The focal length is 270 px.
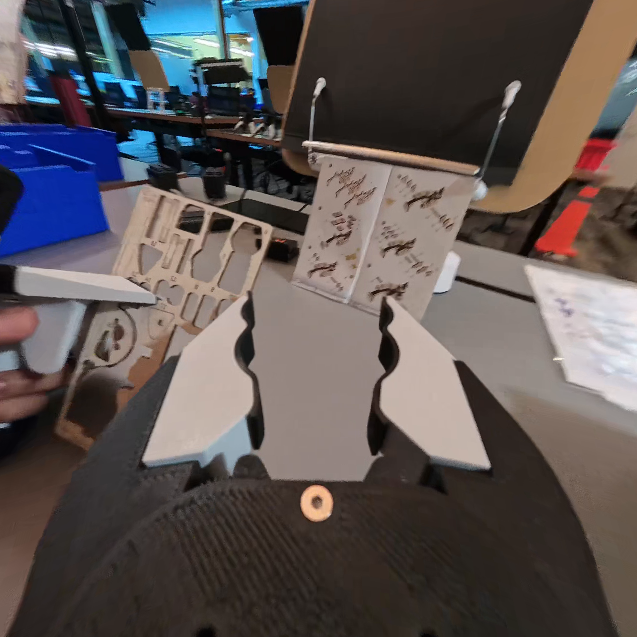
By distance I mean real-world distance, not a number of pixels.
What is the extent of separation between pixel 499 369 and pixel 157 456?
0.298 metres

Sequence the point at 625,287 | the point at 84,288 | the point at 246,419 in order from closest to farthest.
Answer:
the point at 246,419 → the point at 84,288 → the point at 625,287

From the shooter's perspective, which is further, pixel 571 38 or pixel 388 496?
pixel 571 38

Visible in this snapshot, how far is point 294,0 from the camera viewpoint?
4906 millimetres

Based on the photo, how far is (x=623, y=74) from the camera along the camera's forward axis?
3.549 metres

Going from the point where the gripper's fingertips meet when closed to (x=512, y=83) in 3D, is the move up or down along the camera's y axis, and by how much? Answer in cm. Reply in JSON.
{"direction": "up", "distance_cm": 20.6}

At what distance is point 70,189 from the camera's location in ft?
1.294

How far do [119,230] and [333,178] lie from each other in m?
0.394

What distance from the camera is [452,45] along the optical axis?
0.273 meters

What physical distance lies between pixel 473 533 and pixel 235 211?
64.5 centimetres

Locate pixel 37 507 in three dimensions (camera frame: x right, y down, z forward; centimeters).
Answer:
(-16.4, 11.0, 15.6)

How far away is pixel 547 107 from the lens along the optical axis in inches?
9.82

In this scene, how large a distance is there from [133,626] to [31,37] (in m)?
7.265

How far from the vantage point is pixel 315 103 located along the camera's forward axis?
32.7 cm

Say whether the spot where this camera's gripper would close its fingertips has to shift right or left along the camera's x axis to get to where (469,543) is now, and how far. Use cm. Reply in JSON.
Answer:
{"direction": "right", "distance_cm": 2.5}

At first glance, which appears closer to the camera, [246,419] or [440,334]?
[246,419]

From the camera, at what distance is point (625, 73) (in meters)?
3.544

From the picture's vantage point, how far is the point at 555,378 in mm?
262

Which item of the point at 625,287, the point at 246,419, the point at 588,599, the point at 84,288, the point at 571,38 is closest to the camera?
the point at 588,599

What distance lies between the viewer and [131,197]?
0.616 m

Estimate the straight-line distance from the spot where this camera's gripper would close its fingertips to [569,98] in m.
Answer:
0.309

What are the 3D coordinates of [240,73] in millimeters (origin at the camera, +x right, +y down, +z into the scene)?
(-499, -1569, 1714)

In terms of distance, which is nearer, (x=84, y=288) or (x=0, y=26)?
(x=84, y=288)

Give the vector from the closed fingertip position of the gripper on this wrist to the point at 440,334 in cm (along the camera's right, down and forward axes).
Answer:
(13.9, 3.2, 15.2)

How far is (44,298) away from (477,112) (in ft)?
1.279

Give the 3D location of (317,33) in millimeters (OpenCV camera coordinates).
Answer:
(-2, -355, 332)
